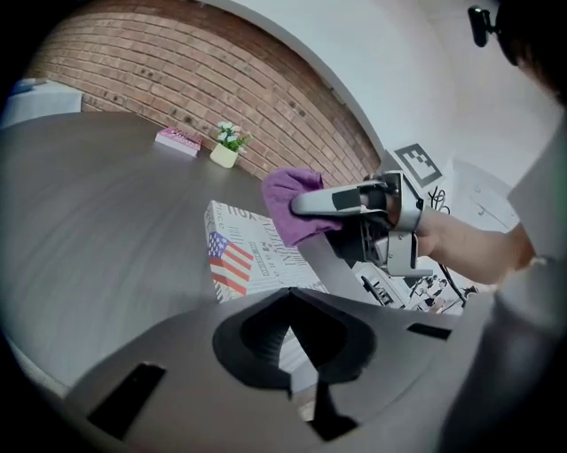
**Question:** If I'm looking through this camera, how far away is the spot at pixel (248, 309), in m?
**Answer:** 0.073 meters

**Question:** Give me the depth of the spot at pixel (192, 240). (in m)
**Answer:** 0.170 meters

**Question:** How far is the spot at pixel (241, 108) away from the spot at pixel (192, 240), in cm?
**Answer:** 68.4 centimeters

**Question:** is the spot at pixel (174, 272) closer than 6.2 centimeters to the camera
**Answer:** no

